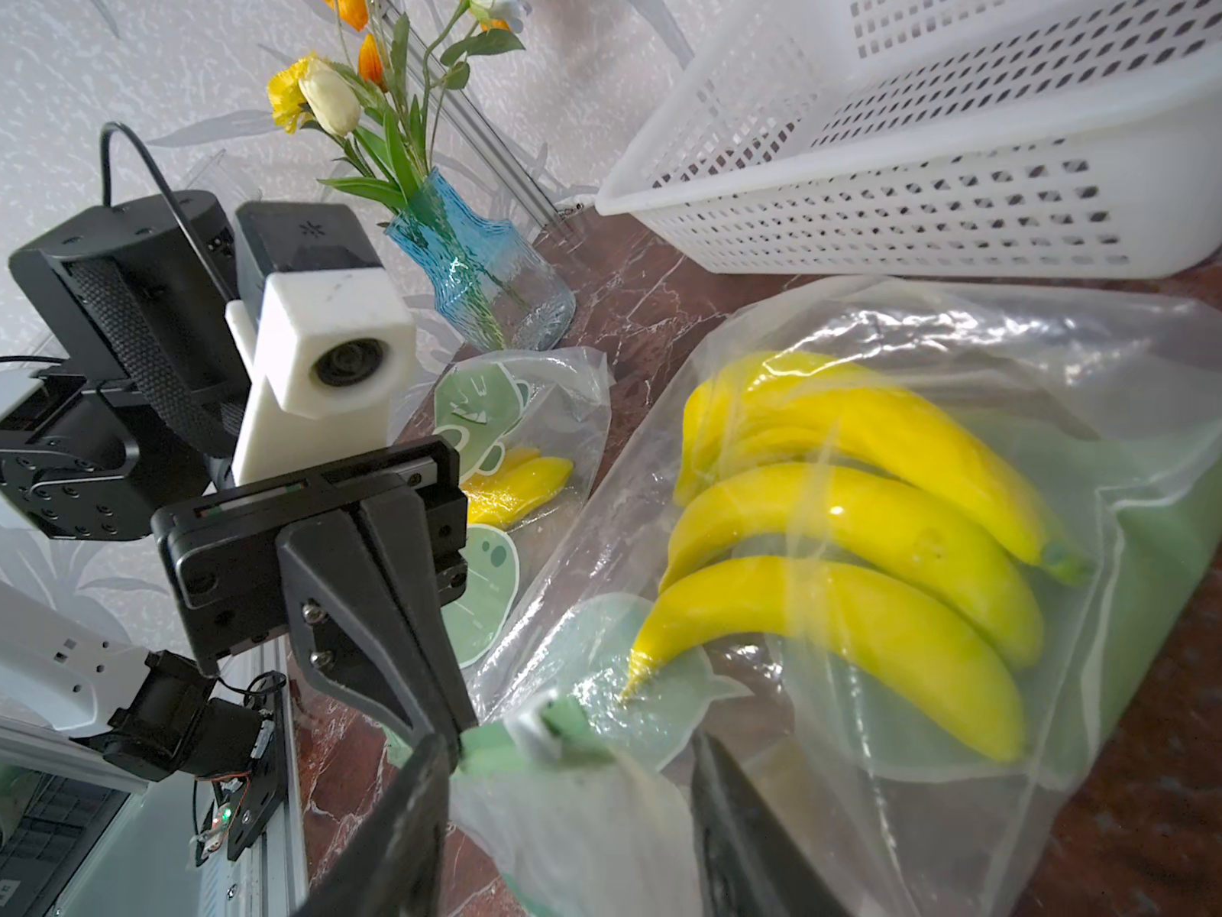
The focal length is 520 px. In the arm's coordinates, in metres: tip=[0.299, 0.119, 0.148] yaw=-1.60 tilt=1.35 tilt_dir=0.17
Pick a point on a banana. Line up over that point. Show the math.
Banana: at (880, 517)
Going straight down, the gripper lands at: (857, 889)
Error right in the image ≈ 0.058 m
Error up in the image ≈ 0.091 m
Image right, in the arm's axes = (cos(yaw), sin(yaw)) = (cos(-1.60), sin(-1.60)) = (-0.029, -1.000)
Image up, in the arm's axes = (-sin(yaw), cos(yaw)) = (1.000, -0.029)
Move = error right · image right + error up · image up = 0.058 · (-0.029, -1.000) + 0.091 · (1.000, -0.029) = (0.089, -0.061) m
Goal = tip + move = (0.299, 0.119) + (0.089, -0.061) = (0.388, 0.058) m
Distance to move = √(0.089² + (-0.061)²) = 0.108 m
Lined up before moving (within 0.02 m)? 0.108 ≥ 0.02, so no
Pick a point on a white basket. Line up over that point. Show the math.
White basket: at (1012, 138)
Going straight down, the gripper lands at: (857, 889)
Error right in the image ≈ 0.141 m
Error up in the image ≈ 0.145 m
Image right, in the arm's axes = (cos(yaw), sin(yaw)) = (cos(-1.60), sin(-1.60)) = (-0.029, -1.000)
Image up, in the arm's axes = (-sin(yaw), cos(yaw)) = (1.000, -0.029)
Move = error right · image right + error up · image up = 0.141 · (-0.029, -1.000) + 0.145 · (1.000, -0.029) = (0.141, -0.145) m
Goal = tip + move = (0.299, 0.119) + (0.141, -0.145) = (0.440, -0.026) m
Distance to move = √(0.141² + (-0.145)²) = 0.202 m
Lined up before moving (within 0.02 m)? 0.202 ≥ 0.02, so no
